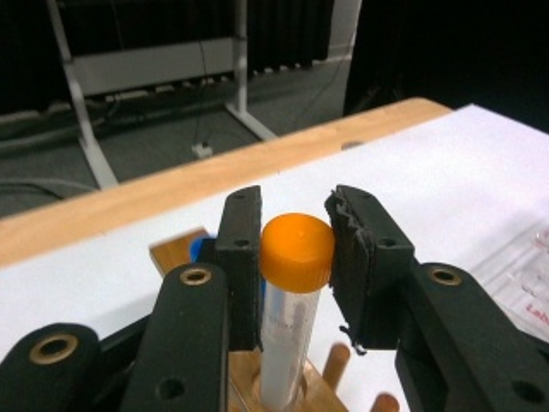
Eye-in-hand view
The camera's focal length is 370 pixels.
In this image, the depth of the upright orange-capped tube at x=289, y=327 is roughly 3.8 in.
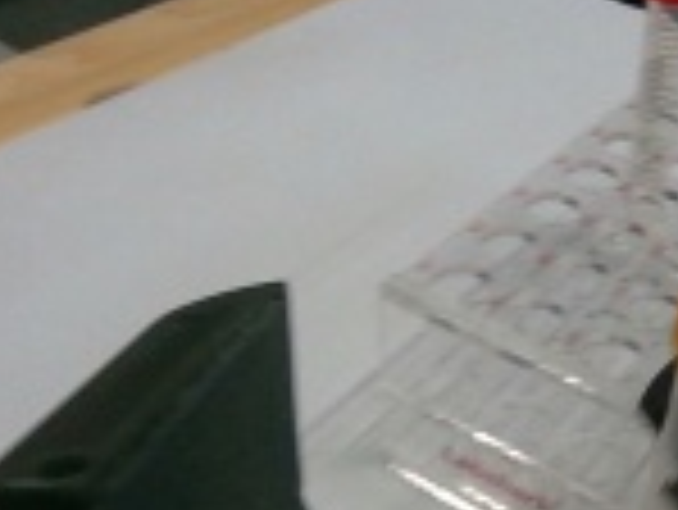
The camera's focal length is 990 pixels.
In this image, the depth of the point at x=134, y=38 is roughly 23.4 in.
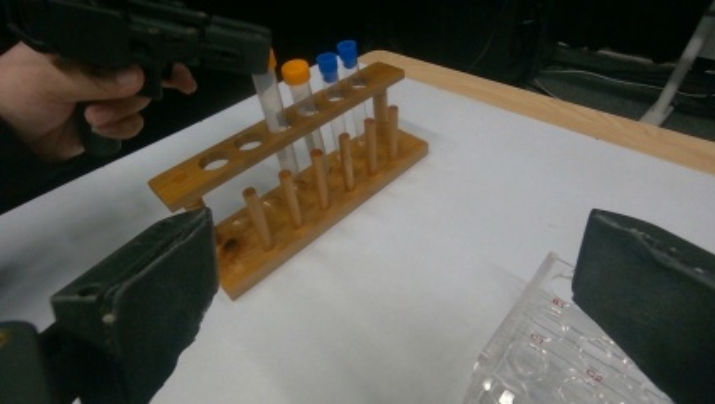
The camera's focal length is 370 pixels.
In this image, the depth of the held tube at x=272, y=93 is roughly 10.4 in.
